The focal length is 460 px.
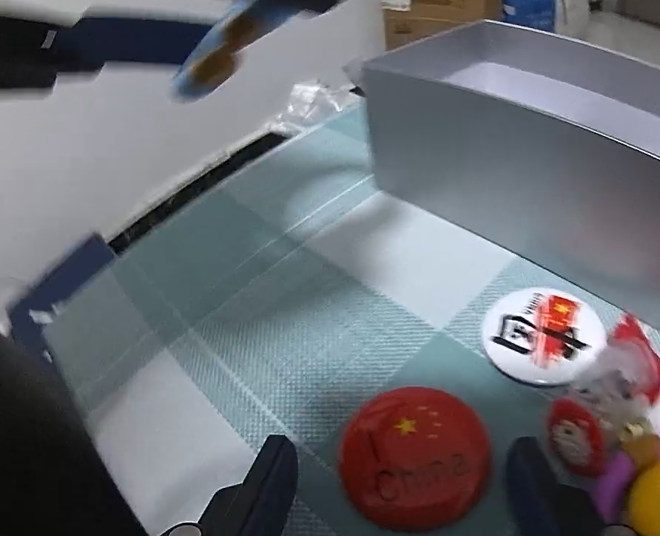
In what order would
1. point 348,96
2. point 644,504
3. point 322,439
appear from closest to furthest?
point 644,504 < point 322,439 < point 348,96

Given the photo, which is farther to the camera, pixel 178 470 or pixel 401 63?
pixel 401 63

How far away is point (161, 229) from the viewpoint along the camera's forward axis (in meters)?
0.22

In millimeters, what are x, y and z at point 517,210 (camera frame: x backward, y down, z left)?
(-154, -22, -67)

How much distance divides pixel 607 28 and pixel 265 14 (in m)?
2.22

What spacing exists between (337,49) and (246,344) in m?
1.06

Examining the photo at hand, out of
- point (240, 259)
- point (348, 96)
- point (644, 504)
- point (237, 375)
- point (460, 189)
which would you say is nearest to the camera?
point (644, 504)

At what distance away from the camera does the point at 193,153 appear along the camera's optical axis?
957mm

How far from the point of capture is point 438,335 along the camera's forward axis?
14.8cm

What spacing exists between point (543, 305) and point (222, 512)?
118 millimetres

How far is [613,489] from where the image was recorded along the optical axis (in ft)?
0.29

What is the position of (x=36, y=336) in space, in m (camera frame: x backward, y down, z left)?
(-0.661, 0.095, 0.509)

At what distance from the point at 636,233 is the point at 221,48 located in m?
0.13

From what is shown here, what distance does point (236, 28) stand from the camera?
0.10 m

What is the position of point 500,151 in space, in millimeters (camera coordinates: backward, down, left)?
(-146, -41, -57)

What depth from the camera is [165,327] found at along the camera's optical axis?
0.17 meters

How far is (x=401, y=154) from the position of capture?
0.19 meters

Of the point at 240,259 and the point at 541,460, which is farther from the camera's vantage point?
the point at 240,259

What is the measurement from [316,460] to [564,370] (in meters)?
0.08

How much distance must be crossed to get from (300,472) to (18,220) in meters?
0.88

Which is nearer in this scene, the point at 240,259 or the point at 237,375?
the point at 237,375

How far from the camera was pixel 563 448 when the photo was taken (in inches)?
4.09

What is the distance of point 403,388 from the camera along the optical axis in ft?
0.40
